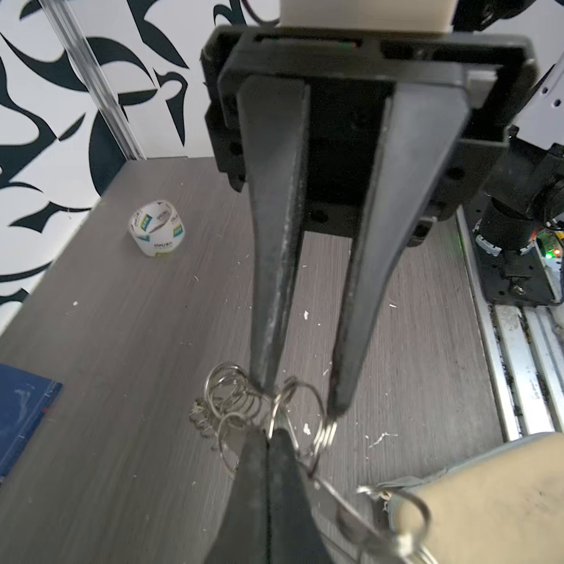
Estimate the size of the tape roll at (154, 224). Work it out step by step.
Physical span ≈ 8.2 cm
Opposite edges: (137, 243), (177, 213)
Span in the image = √((177 - 137)² + (243 - 213)²) = 50 px
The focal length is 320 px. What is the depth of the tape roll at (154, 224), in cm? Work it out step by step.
Distance from the camera = focal length × physical span / span in the image = 320 × 8.2 / 50 = 52.5 cm
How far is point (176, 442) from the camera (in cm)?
36.4
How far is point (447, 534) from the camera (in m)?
0.24
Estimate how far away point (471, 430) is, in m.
0.32
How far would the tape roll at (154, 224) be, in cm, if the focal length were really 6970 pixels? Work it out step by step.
Distance from the camera = focal length × physical span / span in the image = 6970 × 8.2 / 50 = 1143.1 cm
